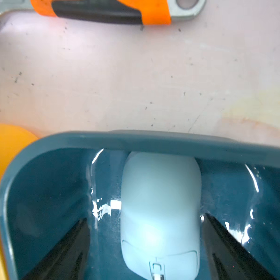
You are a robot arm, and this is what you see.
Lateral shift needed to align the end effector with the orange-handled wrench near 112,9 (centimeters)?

Left 2.0 centimeters.

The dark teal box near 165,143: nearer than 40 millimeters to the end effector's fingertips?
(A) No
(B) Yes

(A) No

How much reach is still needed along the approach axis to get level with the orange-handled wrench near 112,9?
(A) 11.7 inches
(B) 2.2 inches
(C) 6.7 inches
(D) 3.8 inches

(B) 2.2 inches

